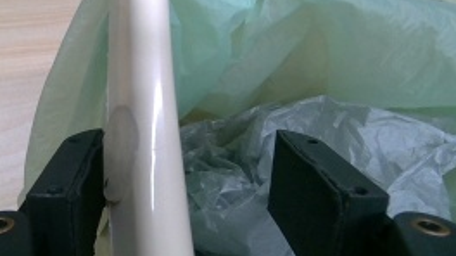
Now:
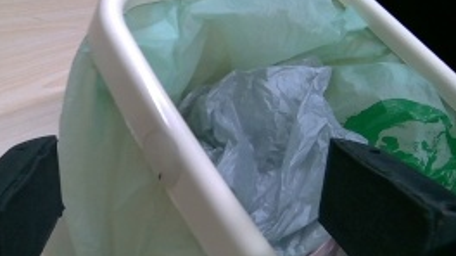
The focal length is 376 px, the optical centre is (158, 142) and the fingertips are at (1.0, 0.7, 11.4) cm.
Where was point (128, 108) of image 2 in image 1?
[114, 66]
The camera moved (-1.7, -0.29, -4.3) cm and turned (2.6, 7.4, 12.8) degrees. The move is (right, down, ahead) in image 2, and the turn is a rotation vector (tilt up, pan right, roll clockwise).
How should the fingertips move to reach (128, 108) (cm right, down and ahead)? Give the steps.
Match in image 1: (114, 66)
Lens distortion: small
Corrected for the turn = (114, 66) rotated by (-2.6, -7.4, -12.8) degrees = (50, 99)
Disparity in x = 50 − 128 = -78 px
Pixels from centre = 50 − 158 = -108 px
Depth = (focal length × move right − pixels from centre × move ahead) ÷ disparity = (376 × (-1.7) − (-108) × (-4.3)) ÷ (-78) = (-639.2 − 464.4) ÷ (-78) = -1103.6 ÷ (-78) = 14.1 cm
Right of the camera = (x − centre x) × depth ÷ focal length = (128 − 158) × 14.1 ÷ 376 = -1.1 cm
Down from the camera = (y − centre y) × depth ÷ focal length = (108 − 142) × 14.1 ÷ 376 = -1.3 cm
Offset = (right, down, depth) − fingertips = (-1.1, -1.3, 14.1) − (1.0, 0.7, 11.4) = (-2.1, -2.0, 2.7) cm
Would the fingertips close on that exact spot? no
